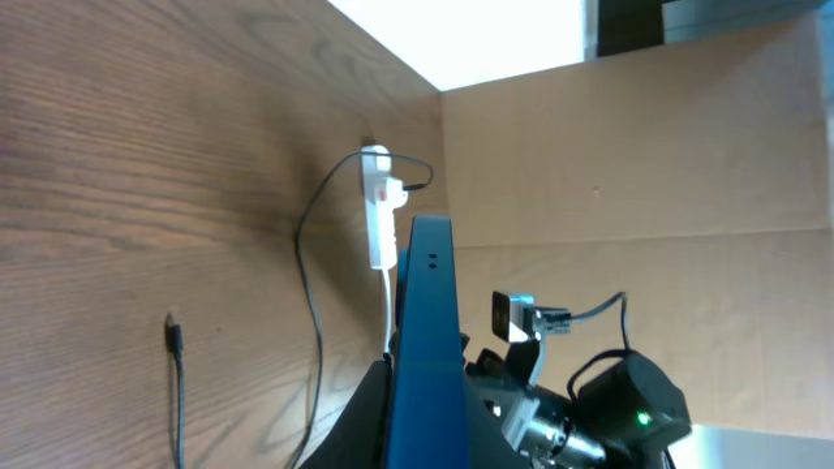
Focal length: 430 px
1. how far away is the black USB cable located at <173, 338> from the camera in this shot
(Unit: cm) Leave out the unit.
36.9
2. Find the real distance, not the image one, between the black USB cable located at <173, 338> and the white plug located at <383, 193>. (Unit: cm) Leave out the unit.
38.3
